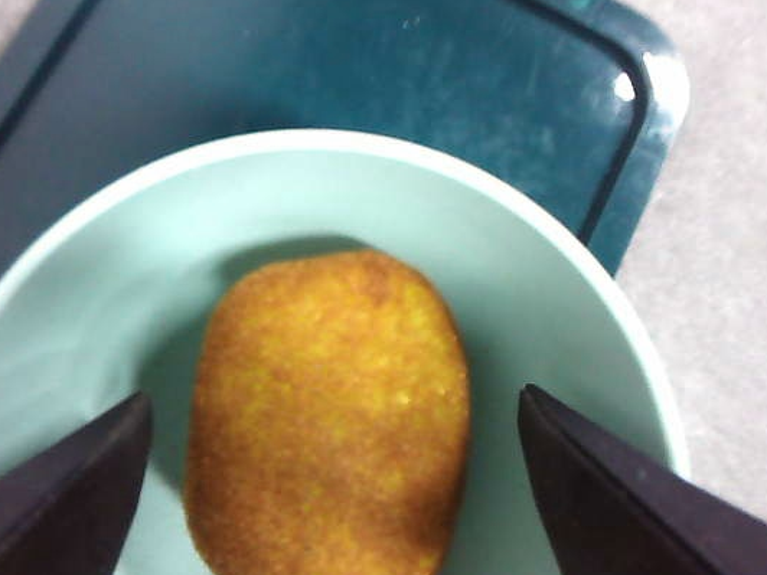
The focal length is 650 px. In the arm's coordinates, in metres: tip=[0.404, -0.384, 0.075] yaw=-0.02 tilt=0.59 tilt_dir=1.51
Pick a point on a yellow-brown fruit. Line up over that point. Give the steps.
Yellow-brown fruit: at (327, 421)
Going straight down, the gripper lands at: (343, 407)
Error right in the image ≈ -0.003 m
Error up in the image ≈ -0.002 m
Image right, in the arm's axes = (cos(yaw), sin(yaw)) = (cos(-0.02), sin(-0.02)) = (1.000, -0.020)
Image up, in the arm's axes = (-sin(yaw), cos(yaw)) = (0.020, 1.000)
Move = error right × image right + error up × image up = -0.003 × (1.000, -0.020) + (-0.002) × (0.020, 1.000) = (-0.003, -0.002) m
Target = tip + move = (0.404, -0.384) + (-0.003, -0.002) = (0.401, -0.386) m
Distance to move = √((-0.003)² + (-0.002)²) = 0.004 m
Lined up before moving (within 0.02 m)? 0.004 < 0.02, so yes
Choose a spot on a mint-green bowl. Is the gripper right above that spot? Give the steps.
Mint-green bowl: at (81, 323)
Going straight down, the gripper lands at: (343, 407)
Error right in the image ≈ -0.049 m
Error up in the image ≈ 0.016 m
Image right, in the arm's axes = (cos(yaw), sin(yaw)) = (cos(-0.02), sin(-0.02)) = (1.000, -0.020)
Image up, in the arm's axes = (-sin(yaw), cos(yaw)) = (0.020, 1.000)
Move = error right × image right + error up × image up = -0.049 × (1.000, -0.020) + 0.016 × (0.020, 1.000) = (-0.049, 0.017) m
Target = tip + move = (0.404, -0.384) + (-0.049, 0.017) = (0.355, -0.367) m
Distance to move = √((-0.049)² + 0.017²) = 0.052 m
Lined up (within 0.02 m)? 0.052 ≥ 0.02, so no
